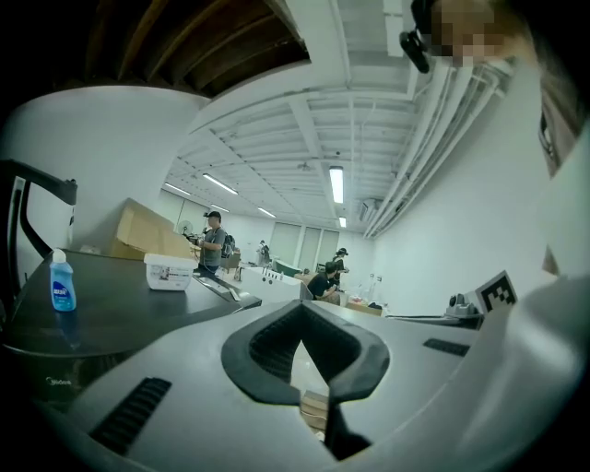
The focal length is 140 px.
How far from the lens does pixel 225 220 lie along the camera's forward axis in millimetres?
5293

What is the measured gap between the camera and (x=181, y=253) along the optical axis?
0.837m

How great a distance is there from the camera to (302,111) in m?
1.221

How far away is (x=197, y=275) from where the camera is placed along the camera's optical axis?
132.3 cm

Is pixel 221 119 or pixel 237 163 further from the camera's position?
pixel 237 163

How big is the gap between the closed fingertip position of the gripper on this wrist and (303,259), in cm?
461.1

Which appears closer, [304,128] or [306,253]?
[304,128]

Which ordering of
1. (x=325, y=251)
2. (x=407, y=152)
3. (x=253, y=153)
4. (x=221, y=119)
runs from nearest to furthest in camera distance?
(x=407, y=152) < (x=221, y=119) < (x=253, y=153) < (x=325, y=251)

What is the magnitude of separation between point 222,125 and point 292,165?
55.96 inches

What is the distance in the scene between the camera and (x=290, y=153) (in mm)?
2202

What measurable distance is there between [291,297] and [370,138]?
324.0 cm

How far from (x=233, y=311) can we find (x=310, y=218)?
15.143 ft

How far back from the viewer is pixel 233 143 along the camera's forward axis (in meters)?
2.142

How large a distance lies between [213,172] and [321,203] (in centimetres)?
331.7

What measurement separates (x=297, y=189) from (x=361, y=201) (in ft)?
5.544

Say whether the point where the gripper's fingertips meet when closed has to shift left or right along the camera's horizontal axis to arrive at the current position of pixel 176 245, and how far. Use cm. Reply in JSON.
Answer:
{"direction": "left", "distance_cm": 89.8}

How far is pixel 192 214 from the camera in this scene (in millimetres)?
4611

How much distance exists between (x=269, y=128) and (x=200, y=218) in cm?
478.0

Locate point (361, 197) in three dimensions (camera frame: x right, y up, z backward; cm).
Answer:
(153.9, 88.0, -309.7)

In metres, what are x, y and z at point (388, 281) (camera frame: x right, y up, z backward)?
(2.030, -1.056, -2.692)

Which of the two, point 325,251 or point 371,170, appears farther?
point 325,251

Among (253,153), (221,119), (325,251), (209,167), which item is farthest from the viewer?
(325,251)

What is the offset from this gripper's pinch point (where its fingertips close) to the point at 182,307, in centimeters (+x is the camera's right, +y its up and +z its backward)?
(-31.8, -14.4, -17.5)

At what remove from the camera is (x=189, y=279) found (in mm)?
379

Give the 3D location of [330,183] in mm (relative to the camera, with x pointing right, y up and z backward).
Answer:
(667, 1024, -2680)

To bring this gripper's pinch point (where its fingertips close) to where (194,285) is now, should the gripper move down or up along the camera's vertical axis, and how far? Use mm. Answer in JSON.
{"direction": "down", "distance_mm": 140}

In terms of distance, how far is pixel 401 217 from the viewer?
8.792 ft
